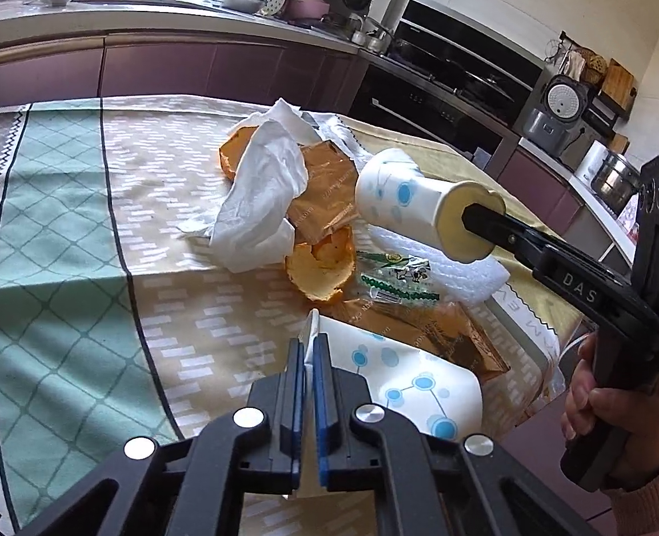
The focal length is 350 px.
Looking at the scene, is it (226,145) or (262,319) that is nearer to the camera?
(262,319)

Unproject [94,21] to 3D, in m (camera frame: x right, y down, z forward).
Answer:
(-0.409, -0.437, 0.403)

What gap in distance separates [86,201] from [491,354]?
0.996ft

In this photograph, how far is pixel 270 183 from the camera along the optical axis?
17.5 centimetres

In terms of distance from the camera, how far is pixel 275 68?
3.453ft

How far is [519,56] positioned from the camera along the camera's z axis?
156.7cm

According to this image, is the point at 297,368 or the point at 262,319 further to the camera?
the point at 262,319

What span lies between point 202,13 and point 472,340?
2.931ft

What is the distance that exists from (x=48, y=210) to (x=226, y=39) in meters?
0.81

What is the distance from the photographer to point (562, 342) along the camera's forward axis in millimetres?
330

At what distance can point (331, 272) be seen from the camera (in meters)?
0.23

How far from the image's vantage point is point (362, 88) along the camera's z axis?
1630 mm

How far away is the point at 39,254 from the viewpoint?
0.506 ft

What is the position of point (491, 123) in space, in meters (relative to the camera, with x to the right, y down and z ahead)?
(0.793, -0.682, 1.470)

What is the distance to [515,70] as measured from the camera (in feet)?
5.28

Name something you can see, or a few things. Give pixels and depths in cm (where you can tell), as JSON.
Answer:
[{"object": "crushed paper cup", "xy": [406, 384], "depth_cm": 13.4}, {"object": "small green-printed clear wrapper", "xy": [392, 282]}, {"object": "crumpled white tissue", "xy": [263, 197], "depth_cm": 17.7}, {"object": "table", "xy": [62, 241], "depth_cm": 16.9}]

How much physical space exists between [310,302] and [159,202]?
13.2 centimetres

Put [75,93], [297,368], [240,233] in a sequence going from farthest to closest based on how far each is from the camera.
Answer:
[75,93] → [240,233] → [297,368]
